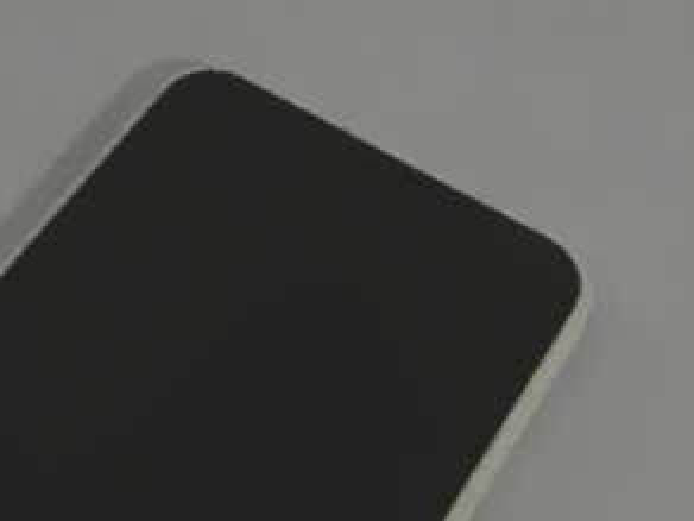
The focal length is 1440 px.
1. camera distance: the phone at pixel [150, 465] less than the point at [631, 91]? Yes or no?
yes
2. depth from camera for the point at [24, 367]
It's about 7.6 in away.
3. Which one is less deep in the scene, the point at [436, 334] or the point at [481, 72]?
It's the point at [436, 334].
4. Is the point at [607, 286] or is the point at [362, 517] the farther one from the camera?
I think the point at [607, 286].
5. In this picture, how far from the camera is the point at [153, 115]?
The point at [153, 115] sits about 8.6 in away.
